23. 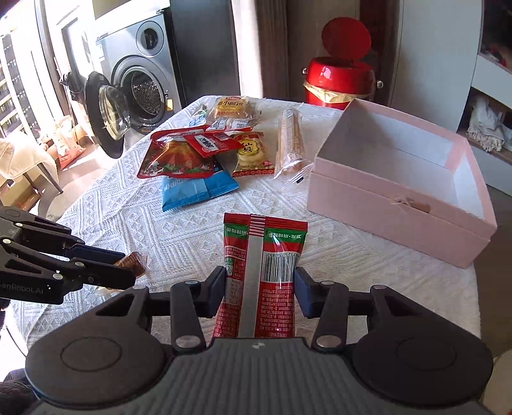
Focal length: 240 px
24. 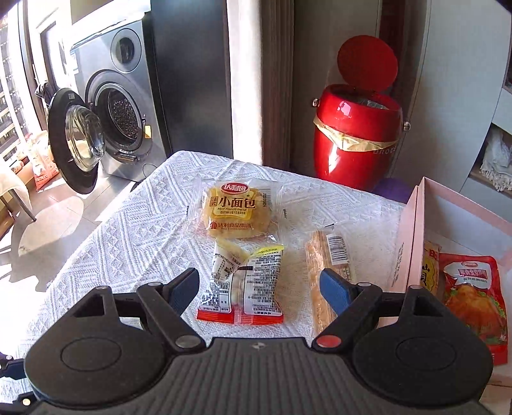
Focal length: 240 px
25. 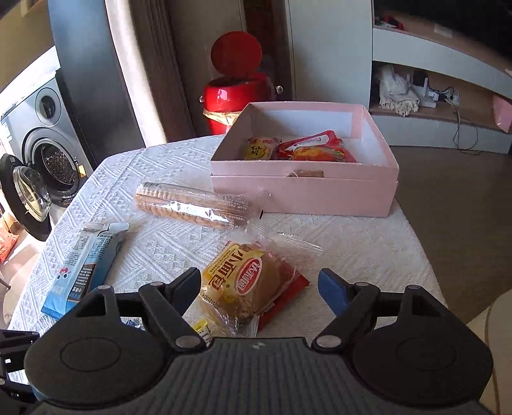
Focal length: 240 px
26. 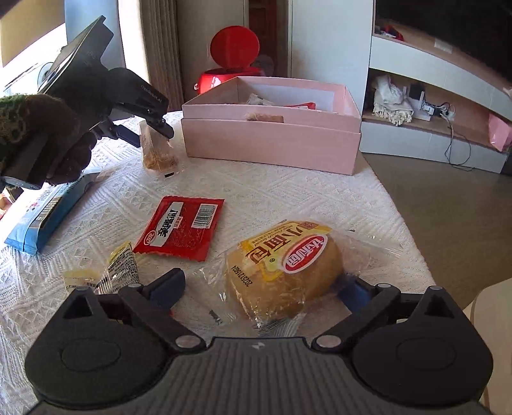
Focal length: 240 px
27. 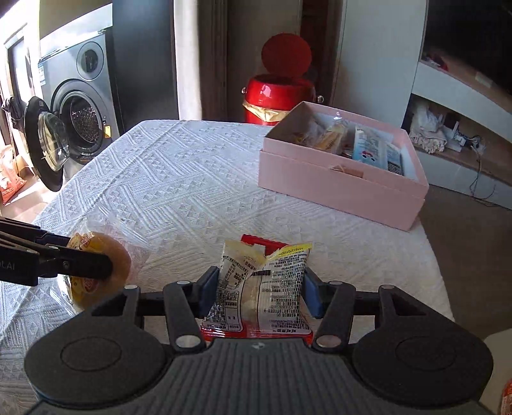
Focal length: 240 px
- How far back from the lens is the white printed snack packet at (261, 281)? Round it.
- 0.12 m
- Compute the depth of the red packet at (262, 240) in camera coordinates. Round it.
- 0.23 m
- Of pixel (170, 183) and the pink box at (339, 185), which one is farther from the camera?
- pixel (170, 183)
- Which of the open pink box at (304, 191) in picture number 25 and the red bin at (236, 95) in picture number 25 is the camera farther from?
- the red bin
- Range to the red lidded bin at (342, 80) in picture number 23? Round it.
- 0.64 m
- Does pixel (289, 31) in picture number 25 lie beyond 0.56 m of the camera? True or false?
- true
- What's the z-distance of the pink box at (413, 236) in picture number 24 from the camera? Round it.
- 0.18 m
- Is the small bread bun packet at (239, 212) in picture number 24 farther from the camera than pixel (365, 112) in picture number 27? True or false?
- false
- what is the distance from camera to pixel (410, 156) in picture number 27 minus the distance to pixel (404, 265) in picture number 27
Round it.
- 0.08 m
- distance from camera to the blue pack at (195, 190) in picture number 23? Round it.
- 0.28 m
